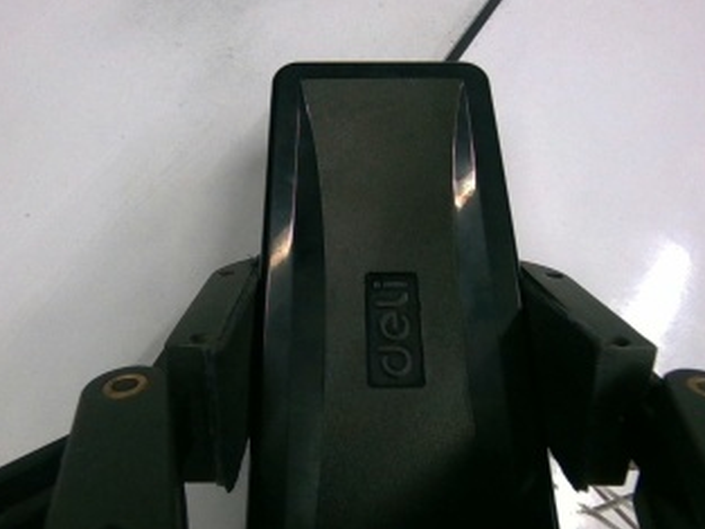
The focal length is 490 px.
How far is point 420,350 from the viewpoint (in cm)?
7.6

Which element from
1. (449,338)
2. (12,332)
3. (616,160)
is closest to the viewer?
(449,338)

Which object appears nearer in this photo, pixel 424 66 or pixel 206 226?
pixel 424 66

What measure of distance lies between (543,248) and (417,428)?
0.075 metres

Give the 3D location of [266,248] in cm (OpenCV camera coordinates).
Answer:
(-1.5, -0.3, 8.3)

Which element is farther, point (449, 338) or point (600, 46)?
point (600, 46)

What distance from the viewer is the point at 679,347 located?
11.9cm

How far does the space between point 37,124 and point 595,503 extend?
172mm

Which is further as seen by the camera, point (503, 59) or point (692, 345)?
point (503, 59)

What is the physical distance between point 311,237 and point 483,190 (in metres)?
0.032

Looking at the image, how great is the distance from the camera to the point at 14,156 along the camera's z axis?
0.138 meters

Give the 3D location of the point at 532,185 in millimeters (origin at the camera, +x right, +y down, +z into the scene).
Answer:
(49, -22, 135)

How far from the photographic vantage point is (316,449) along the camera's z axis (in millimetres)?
69

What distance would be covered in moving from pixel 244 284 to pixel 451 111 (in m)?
0.052

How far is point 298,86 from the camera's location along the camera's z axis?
0.096 meters

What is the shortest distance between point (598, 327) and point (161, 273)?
4.02 inches

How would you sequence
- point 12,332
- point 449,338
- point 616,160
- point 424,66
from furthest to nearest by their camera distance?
point 616,160
point 12,332
point 424,66
point 449,338

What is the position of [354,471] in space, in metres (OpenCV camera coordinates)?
(0.000, 0.029, 0.068)

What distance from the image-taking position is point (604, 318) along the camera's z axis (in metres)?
0.071

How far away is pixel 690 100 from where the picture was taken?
148 mm

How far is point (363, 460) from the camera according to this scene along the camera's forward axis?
0.069 m

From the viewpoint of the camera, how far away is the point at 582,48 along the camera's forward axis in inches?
6.10

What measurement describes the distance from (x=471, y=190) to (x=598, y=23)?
0.366 feet
